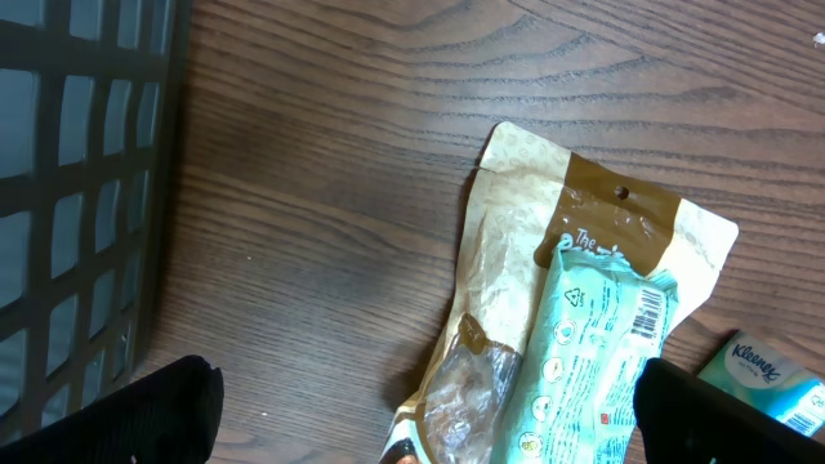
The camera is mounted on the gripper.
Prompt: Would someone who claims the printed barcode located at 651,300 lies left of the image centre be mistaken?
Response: yes

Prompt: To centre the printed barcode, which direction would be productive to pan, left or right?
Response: right

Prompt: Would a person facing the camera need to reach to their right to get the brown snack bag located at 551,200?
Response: no

